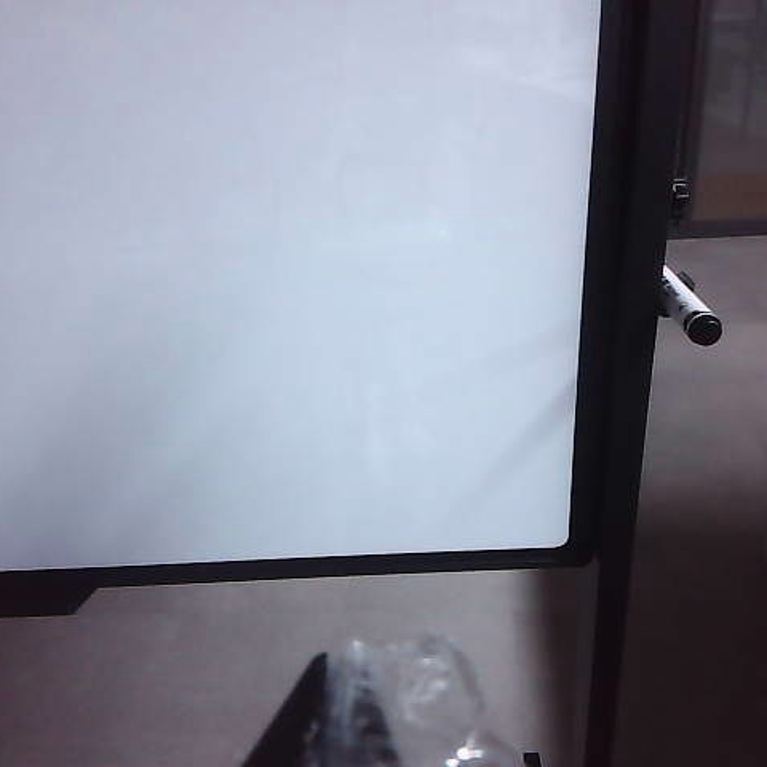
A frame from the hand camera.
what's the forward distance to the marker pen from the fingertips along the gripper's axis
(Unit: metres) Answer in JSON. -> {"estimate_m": 0.264}
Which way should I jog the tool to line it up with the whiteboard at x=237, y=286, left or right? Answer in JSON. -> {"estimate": "left"}
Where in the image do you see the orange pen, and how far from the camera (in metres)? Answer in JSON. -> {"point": null, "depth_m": null}
